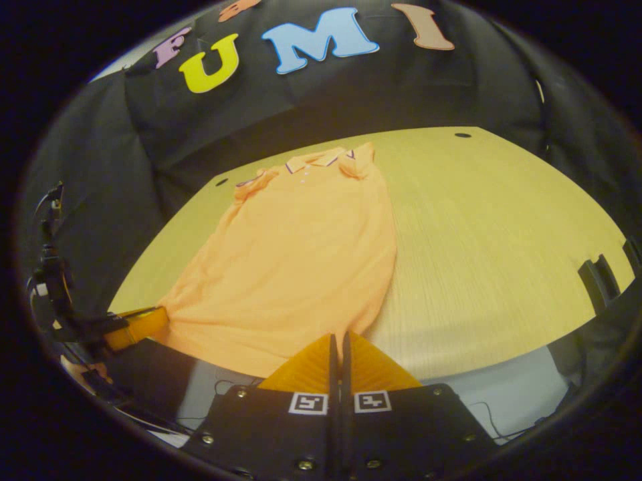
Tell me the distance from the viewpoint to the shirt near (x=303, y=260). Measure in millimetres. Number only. 260
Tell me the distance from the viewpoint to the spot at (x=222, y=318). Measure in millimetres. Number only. 211
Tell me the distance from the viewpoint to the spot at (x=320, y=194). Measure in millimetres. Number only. 378
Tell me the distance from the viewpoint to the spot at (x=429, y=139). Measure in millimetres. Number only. 489
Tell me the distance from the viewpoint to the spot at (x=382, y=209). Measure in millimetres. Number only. 290
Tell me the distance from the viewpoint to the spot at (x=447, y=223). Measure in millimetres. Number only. 238
